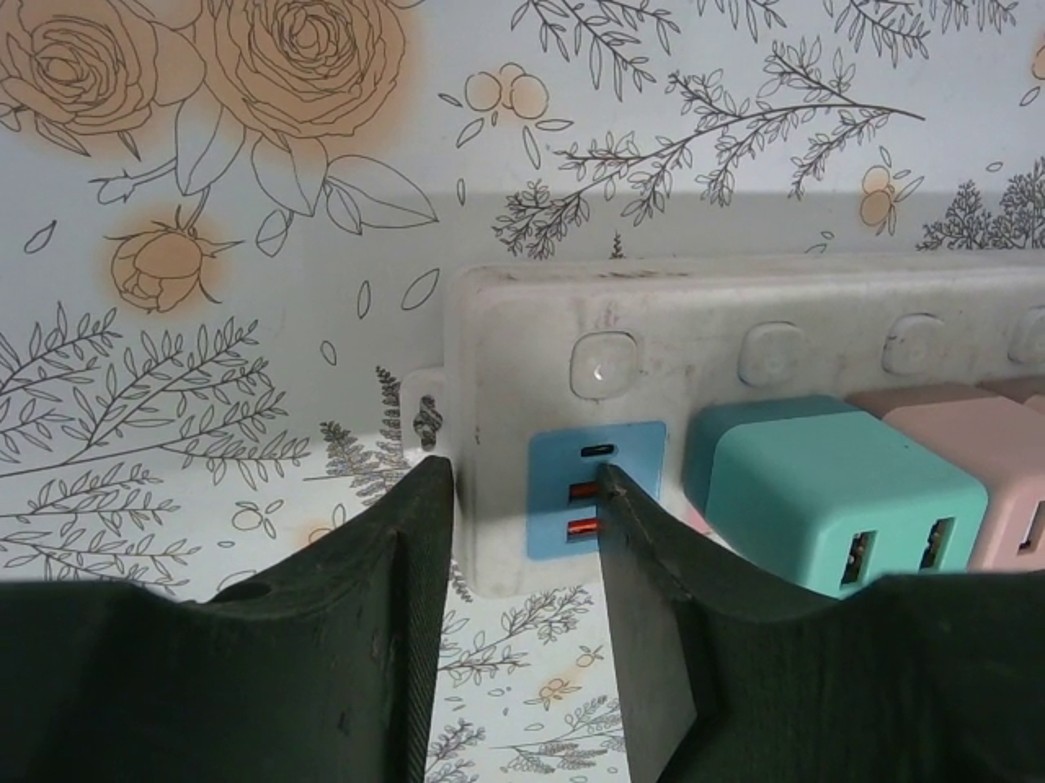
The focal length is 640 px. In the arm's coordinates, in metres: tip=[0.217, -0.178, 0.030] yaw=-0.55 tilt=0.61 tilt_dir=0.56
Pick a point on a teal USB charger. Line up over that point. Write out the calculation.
Teal USB charger: pixel (825, 496)
Spot straight below the gripper: (521, 473)
Offset right in the image: about 0.044 m
Offset up in the image: about 0.011 m (measured in the arm's xy plane; from this camera angle, the point appears below the landing spot)
Image right, in the arm's axes = (cos(yaw), sin(yaw)) = (cos(-0.55), sin(-0.55)) = (0.853, -0.523)
Image up, in the arm's axes = (-sin(yaw), cos(yaw)) = (0.523, 0.853)
Move = offset right * image right + offset up * image up = 0.044 * (0.853, -0.523) + 0.011 * (0.523, 0.853) = (0.043, -0.014) m
Target = tip + move = (0.217, -0.178) + (0.043, -0.014) = (0.260, -0.192) m
Length of the move = sqrt(0.043^2 + (-0.014)^2) = 0.045 m
Already lined up (within 0.02 m)? 0.045 >= 0.02, so no
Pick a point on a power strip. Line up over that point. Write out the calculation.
Power strip: pixel (557, 346)
Spot straight below the gripper: (521, 473)
Offset right in the image: about 0.006 m
Offset up in the image: about 0.032 m
Image right, in the arm's axes = (cos(yaw), sin(yaw)) = (cos(-0.55), sin(-0.55)) = (0.853, -0.523)
Image up, in the arm's axes = (-sin(yaw), cos(yaw)) = (0.523, 0.853)
Move = offset right * image right + offset up * image up = 0.006 * (0.853, -0.523) + 0.032 * (0.523, 0.853) = (0.022, 0.024) m
Target = tip + move = (0.217, -0.178) + (0.022, 0.024) = (0.239, -0.154) m
Length of the move = sqrt(0.022^2 + 0.024^2) = 0.033 m
Already lined up (within 0.02 m)? 0.033 >= 0.02, so no
